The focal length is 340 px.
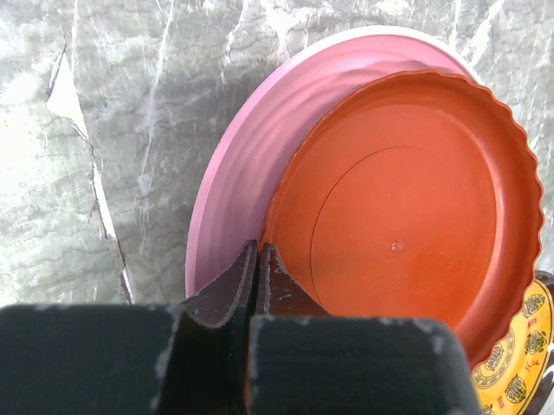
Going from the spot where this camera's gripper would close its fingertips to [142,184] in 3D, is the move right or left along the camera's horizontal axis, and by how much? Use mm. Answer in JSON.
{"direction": "left", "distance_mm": 46}

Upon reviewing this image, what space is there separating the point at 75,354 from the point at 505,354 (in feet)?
1.10

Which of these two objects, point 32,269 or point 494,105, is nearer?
point 32,269

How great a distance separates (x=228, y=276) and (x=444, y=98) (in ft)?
0.48

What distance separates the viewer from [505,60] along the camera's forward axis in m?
0.23

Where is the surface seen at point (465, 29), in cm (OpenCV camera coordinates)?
(11.4, -10.8, 20.1)

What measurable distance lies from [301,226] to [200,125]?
64 millimetres

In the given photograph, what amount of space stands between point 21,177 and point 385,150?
15.6 cm

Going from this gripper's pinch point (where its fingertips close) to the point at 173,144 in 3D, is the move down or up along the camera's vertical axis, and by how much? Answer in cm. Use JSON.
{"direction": "up", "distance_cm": 4.3}

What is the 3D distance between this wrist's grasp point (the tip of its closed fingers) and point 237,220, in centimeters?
1.9

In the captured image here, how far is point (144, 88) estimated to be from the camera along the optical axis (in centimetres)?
12.6

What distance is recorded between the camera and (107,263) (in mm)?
130

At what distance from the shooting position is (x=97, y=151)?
0.400ft

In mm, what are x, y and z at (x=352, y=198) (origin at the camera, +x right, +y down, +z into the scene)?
(39, -6, 171)

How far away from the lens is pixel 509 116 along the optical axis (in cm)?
17.6

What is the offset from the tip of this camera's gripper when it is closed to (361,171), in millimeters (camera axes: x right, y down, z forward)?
(49, -37, 21)

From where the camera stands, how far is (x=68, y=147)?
0.12 meters

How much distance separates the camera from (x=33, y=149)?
0.11 meters

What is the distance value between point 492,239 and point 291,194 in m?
0.14

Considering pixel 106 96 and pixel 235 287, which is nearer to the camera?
pixel 235 287

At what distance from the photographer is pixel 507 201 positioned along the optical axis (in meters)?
0.20

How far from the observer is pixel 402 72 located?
0.15m

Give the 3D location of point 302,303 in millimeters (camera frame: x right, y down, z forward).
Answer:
(6, 23, 82)

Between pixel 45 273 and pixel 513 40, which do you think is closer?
pixel 45 273

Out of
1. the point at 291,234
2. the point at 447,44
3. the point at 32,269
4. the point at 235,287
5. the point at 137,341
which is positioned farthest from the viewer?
the point at 447,44

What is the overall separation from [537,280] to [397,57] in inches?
8.61

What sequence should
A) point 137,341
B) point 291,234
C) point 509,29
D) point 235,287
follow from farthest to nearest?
point 509,29
point 291,234
point 235,287
point 137,341
